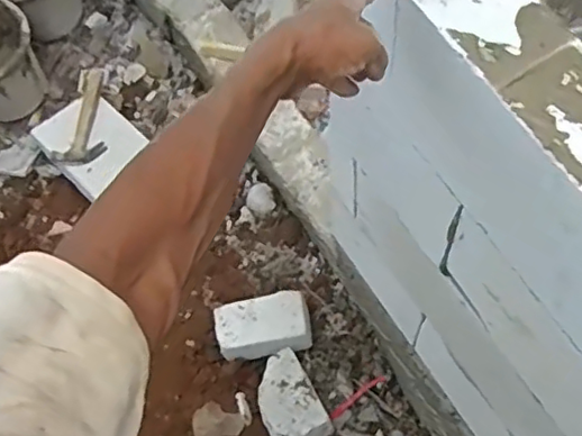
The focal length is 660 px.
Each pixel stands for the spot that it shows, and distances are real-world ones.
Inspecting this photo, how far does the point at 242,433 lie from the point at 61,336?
1.219 meters

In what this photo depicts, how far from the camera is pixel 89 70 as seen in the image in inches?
77.08

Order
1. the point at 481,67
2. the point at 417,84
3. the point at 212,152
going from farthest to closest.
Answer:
the point at 417,84 > the point at 481,67 > the point at 212,152

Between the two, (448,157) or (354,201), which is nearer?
(448,157)

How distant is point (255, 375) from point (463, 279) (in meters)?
0.735

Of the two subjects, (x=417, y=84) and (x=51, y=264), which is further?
(x=417, y=84)

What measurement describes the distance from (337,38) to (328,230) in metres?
0.953

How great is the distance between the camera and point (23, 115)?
77.48 inches

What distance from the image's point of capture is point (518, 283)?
0.733 metres

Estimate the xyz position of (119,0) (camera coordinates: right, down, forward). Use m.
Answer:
(-0.513, -0.646, 2.147)

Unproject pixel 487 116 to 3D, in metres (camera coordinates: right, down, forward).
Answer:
(0.182, -0.092, 0.615)

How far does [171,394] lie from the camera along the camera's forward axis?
1.486m

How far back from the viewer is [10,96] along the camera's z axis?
6.227 feet

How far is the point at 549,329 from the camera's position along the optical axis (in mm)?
708

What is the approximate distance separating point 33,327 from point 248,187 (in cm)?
145.2

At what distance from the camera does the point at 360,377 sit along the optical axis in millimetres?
1489

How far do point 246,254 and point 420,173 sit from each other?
0.893 metres

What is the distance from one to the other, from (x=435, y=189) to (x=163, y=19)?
1.354m

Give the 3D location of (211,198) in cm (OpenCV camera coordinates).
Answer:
(-5.2, -1.2, 44.9)

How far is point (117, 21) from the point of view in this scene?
2137mm

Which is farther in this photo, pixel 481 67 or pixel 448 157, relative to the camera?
pixel 448 157

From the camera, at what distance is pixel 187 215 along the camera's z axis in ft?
1.382

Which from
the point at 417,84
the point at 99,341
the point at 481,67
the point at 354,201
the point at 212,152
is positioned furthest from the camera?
the point at 354,201
